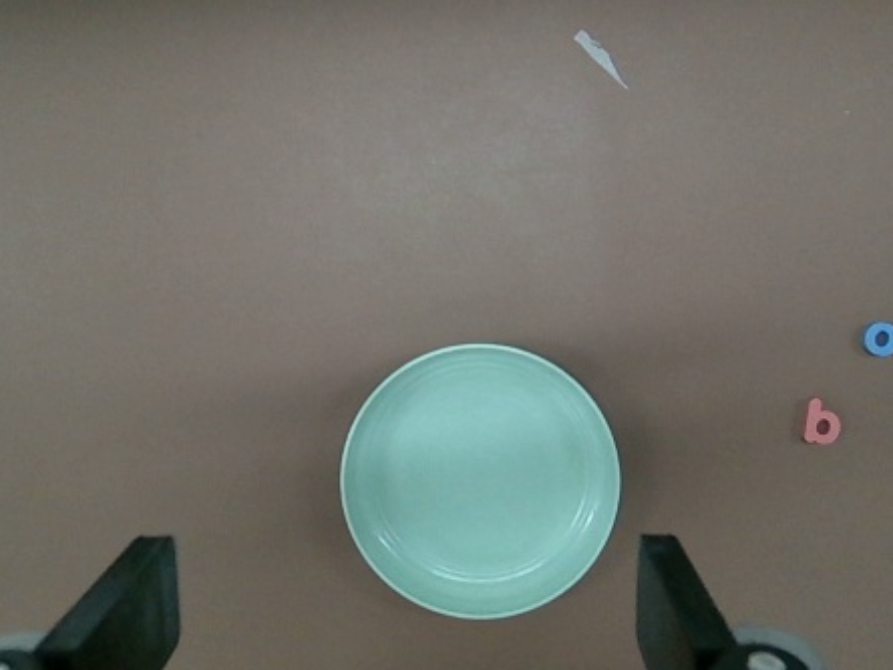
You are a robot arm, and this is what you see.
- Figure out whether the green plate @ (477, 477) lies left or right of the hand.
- right
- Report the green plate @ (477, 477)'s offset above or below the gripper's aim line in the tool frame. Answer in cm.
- 13.4 centimeters down
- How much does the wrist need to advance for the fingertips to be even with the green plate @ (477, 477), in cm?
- 39.6 centimeters
